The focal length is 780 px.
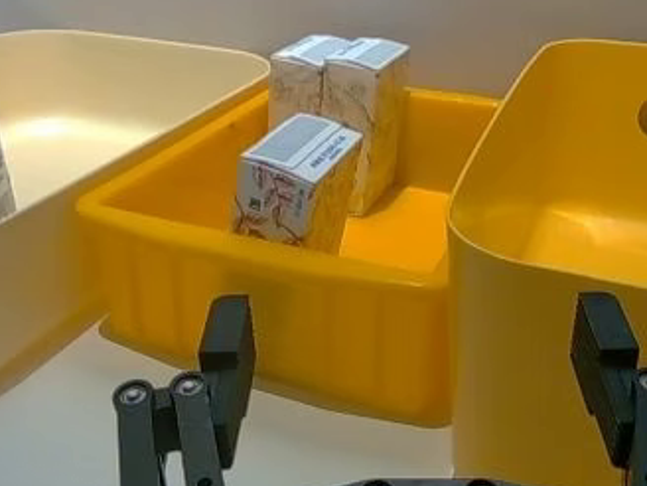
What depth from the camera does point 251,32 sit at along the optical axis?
560mm

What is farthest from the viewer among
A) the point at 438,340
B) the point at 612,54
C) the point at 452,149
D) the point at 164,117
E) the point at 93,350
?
the point at 164,117

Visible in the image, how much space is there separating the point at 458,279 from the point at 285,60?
262 mm

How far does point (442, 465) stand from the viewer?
317mm

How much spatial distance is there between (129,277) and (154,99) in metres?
0.28

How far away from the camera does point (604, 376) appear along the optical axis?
15.2cm

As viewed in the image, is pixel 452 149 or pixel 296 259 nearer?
pixel 296 259

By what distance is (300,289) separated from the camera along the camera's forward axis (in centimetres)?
32.1

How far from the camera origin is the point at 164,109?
0.61 metres

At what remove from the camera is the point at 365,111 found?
1.507 feet

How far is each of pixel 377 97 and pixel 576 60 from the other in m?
0.12

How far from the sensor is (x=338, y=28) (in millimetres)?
531

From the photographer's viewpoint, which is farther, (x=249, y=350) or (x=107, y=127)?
(x=107, y=127)

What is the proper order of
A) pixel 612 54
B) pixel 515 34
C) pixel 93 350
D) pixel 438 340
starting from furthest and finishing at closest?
pixel 515 34 > pixel 612 54 > pixel 93 350 > pixel 438 340

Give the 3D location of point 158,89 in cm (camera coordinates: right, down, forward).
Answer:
(-12.8, -12.0, 60.4)

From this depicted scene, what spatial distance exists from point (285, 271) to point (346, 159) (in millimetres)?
60

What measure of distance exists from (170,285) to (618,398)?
24.0cm

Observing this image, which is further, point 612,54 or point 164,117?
point 164,117

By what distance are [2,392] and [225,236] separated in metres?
0.12

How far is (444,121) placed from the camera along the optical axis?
0.51 m

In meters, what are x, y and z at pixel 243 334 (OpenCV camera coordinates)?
(-0.016, 0.018, 0.162)

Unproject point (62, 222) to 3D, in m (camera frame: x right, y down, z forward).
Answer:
(-0.117, -0.010, 0.356)

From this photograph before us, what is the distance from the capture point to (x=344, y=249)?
466mm
